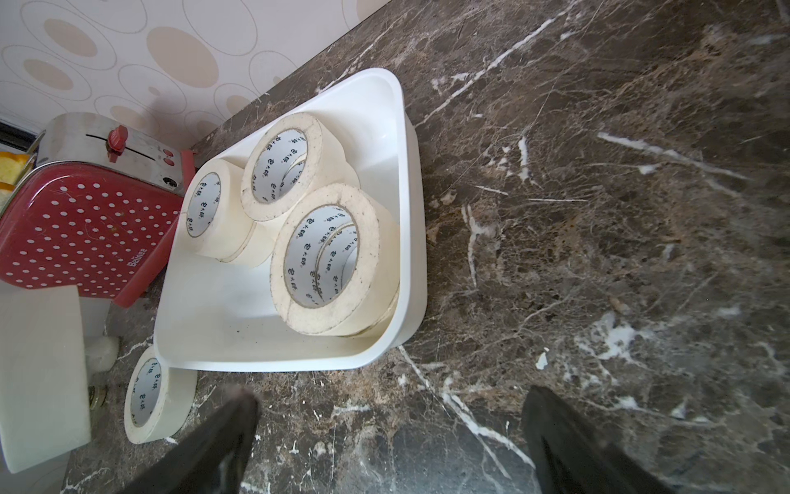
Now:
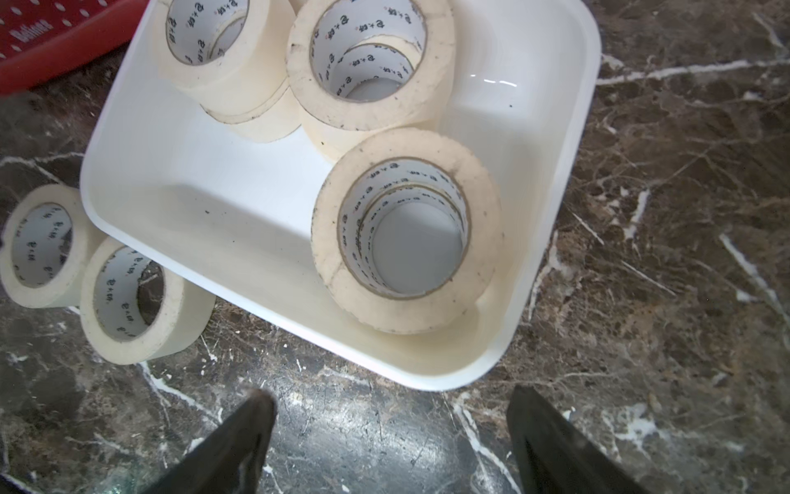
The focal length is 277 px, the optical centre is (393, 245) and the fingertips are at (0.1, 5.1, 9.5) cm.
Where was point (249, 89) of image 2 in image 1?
[235, 232]
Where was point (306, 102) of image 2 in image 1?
[254, 216]
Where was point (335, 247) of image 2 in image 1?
[285, 291]
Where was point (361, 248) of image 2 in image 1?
[322, 292]
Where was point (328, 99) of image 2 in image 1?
[265, 206]
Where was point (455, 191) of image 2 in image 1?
[347, 212]
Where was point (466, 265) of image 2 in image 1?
[361, 253]
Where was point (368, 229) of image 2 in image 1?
[329, 278]
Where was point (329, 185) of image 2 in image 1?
[275, 255]
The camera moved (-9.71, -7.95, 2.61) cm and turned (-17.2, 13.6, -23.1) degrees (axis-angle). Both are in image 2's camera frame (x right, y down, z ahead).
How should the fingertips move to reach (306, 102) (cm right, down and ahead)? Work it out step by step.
Same point in image 1: (254, 216)
Lens distortion: small
Without the rotation = (254, 216) rotated by (17.2, -13.6, 23.1) degrees = (185, 27)
Parallax in x = 185 − 306 = -121 px
Pixels from centre = 185 − 393 = -208 px
Depth = (focal length × move right − pixels from centre × move ahead) / parallax = (277 × (-9.71) − (-208) × 2.61) / (-121) = (-2689.67 − (-542.88)) / (-121) = -2146.79 / (-121) = 17.7 cm
Right of the camera ≈ -5.6 cm
Down from the camera ≈ -8.5 cm
Offset = (right, down, depth) − fingertips = (-5.6, -8.5, 17.7) − (0.1, 5.1, 9.5) = (-5.7, -13.6, 8.2) cm
Between the fingers? no
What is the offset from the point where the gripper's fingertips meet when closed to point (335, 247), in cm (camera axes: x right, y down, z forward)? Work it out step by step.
Same point in image 1: (285, 291)
Lens distortion: small
Without the rotation = (285, 291) rotated by (17.2, -13.6, 23.1) degrees = (204, 141)
Parallax in x = 204 − 335 = -131 px
Pixels from centre = 204 − 393 = -189 px
Depth = (focal length × move right − pixels from centre × move ahead) / parallax = (277 × (-9.71) − (-189) × 2.61) / (-131) = (-2689.67 − (-493.29)) / (-131) = -2196.38 / (-131) = 16.8 cm
Right of the camera = (x − centre x) × depth / focal length = (335 − 393) × 16.8 / 277 = -3.5 cm
Down from the camera = (y − centre y) × depth / focal length = (247 − 245) × 16.8 / 277 = 0.1 cm
Offset = (right, down, depth) − fingertips = (-3.5, 0.1, 16.8) − (0.1, 5.1, 9.5) = (-3.6, -5.0, 7.3) cm
Between the fingers? no
